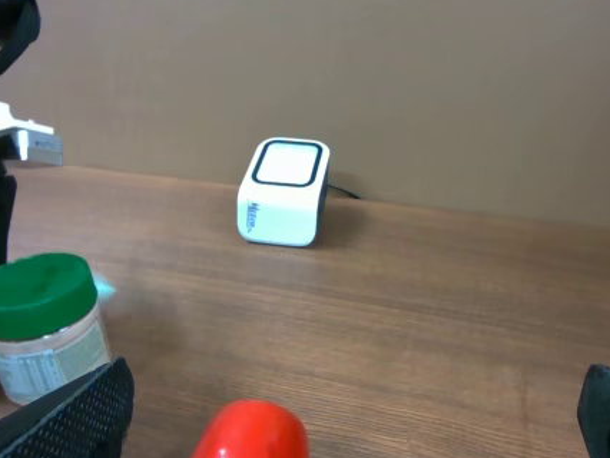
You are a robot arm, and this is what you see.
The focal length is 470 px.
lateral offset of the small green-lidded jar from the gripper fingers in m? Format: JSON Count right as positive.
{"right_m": -0.19}

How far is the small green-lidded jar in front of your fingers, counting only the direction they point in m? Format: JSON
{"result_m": 0.16}

